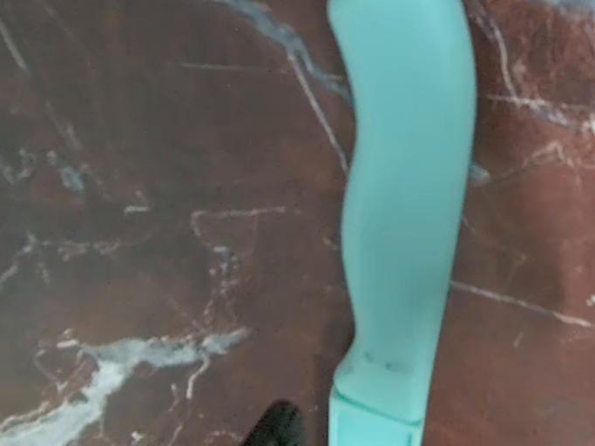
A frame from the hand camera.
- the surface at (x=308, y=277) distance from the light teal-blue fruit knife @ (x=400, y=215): 0.031 m
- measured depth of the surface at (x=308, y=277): 0.119 m
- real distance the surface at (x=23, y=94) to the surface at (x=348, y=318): 0.068 m
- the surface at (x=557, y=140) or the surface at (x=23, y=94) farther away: the surface at (x=23, y=94)
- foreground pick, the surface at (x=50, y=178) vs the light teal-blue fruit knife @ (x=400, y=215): the light teal-blue fruit knife @ (x=400, y=215)
